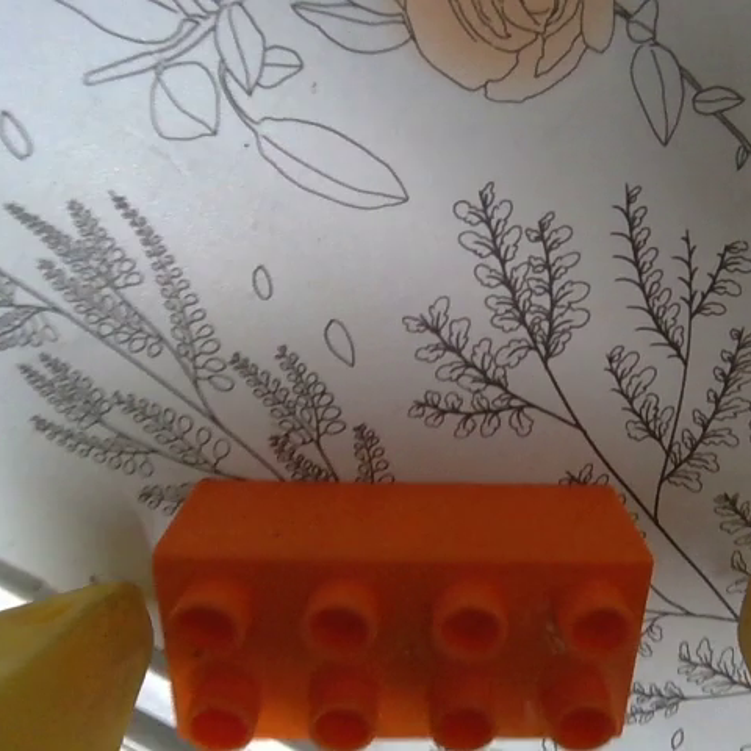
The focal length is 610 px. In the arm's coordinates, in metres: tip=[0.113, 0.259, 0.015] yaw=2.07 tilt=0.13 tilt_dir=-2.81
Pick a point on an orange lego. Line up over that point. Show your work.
Orange lego: pixel (402, 610)
Where the gripper would land: (445, 607)
Offset right in the picture ≈ -0.007 m
Offset up in the picture ≈ 0.008 m
Picture right, in the arm's axes = (cos(yaw), sin(yaw)) = (cos(2.07), sin(2.07)) = (-0.479, 0.878)
Picture up, in the arm's axes = (-sin(yaw), cos(yaw)) = (-0.878, -0.479)
Move = offset right × picture right + offset up × picture up = -0.007 × (-0.479, 0.878) + 0.008 × (-0.878, -0.479) = (-0.004, -0.010) m
Target = tip + move = (0.113, 0.259) + (-0.004, -0.010) = (0.109, 0.249) m
Distance to move = √((-0.004)² + (-0.010)²) = 0.011 m
Lined up before the move (within 0.02 m)? 0.011 < 0.02, so yes
